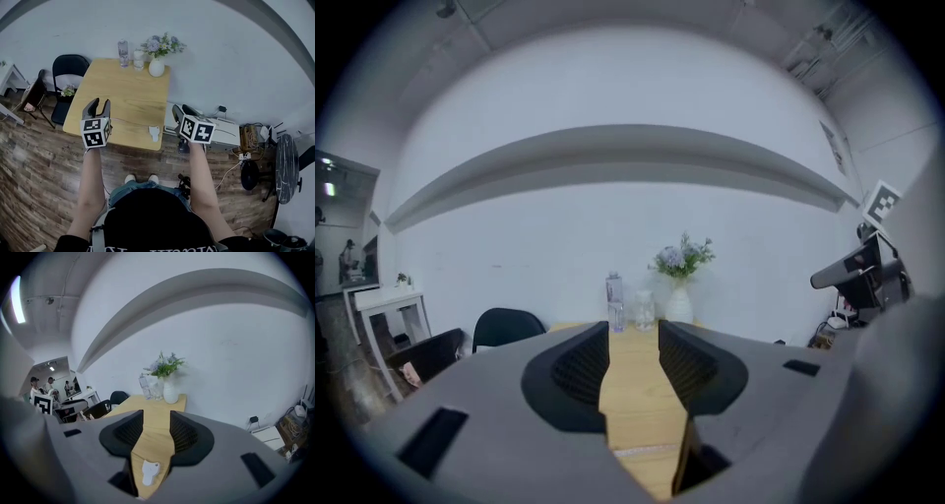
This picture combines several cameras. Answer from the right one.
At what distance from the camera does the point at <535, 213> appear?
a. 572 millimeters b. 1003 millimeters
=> a
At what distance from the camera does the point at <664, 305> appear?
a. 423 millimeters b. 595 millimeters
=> b
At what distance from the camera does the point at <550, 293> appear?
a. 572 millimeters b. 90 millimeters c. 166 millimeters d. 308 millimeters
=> a
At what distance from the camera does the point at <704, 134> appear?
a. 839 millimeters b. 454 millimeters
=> b
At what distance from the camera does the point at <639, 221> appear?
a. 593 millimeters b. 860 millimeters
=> a
